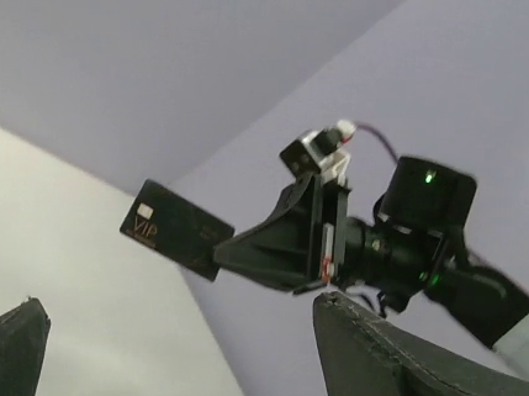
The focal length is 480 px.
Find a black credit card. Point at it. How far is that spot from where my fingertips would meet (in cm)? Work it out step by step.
Where the fingertips would meet: at (180, 303), depth: about 14.9 cm
Black credit card: at (162, 221), depth: about 37.6 cm
Ahead = object depth - fingertip depth = 37.6 - 14.9 = 22.7 cm
Right of the fingertips: about -2.4 cm
Down from the fingertips: about -3.5 cm
Distance = sqrt(ahead^2 + right^2 + down^2) = sqrt(22.7^2 + (-2.4)^2 + (-3.5)^2) = 23.1 cm
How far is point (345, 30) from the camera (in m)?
0.909
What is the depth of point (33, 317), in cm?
13.4
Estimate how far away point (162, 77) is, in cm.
80.6
